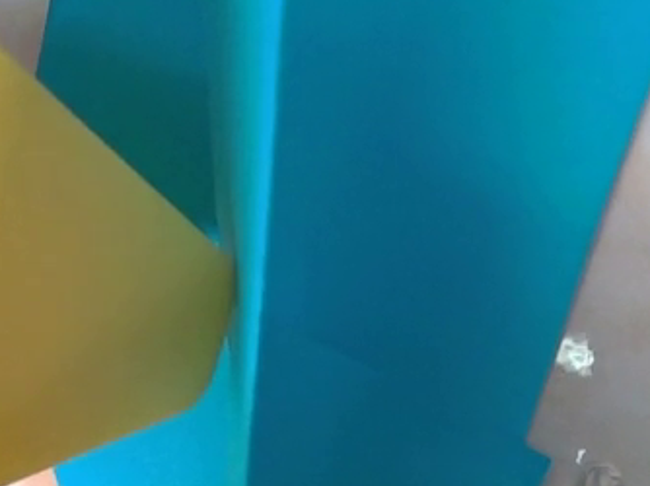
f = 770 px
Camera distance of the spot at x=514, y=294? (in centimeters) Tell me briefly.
The spot at x=514, y=294 lies at roughly 9.1 cm from the camera.
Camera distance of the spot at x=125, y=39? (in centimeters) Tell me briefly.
The spot at x=125, y=39 lies at roughly 12.4 cm from the camera.
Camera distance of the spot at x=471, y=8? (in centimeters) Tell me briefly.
The spot at x=471, y=8 lies at roughly 9.8 cm from the camera.
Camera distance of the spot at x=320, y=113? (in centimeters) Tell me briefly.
The spot at x=320, y=113 lies at roughly 10.4 cm from the camera.
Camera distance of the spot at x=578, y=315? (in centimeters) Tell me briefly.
The spot at x=578, y=315 lies at roughly 9.0 cm from the camera.
